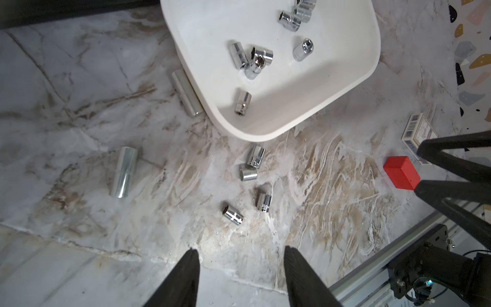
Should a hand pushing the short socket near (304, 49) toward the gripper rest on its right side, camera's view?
yes
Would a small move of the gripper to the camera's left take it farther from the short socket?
yes
